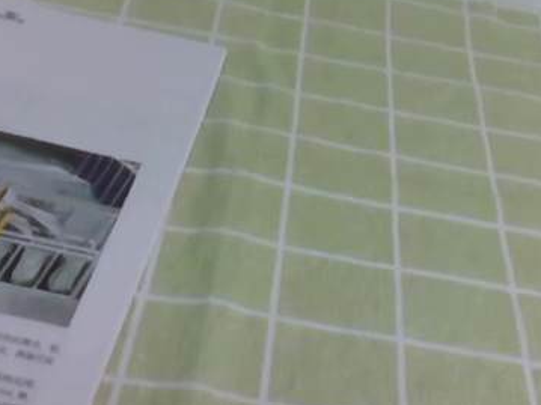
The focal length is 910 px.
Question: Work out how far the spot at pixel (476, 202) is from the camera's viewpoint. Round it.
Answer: Close to 0.40m.

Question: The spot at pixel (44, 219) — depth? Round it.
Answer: It's about 0.34m away.

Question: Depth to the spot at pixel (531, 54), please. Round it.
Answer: 0.52m, roughly.

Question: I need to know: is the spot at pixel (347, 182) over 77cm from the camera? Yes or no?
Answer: No.

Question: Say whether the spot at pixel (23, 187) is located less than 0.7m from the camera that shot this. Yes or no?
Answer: Yes.

